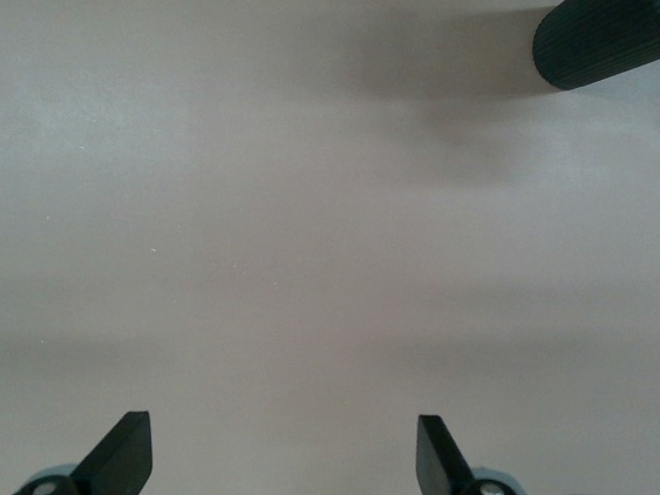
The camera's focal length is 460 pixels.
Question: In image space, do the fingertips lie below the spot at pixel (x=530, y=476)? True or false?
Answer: False.

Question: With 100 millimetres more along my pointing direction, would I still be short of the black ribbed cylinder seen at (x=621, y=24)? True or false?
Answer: true

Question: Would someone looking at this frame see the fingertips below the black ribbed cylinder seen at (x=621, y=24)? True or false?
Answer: True.

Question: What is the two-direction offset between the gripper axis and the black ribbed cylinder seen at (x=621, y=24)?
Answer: It's 264 millimetres to the right and 230 millimetres up.

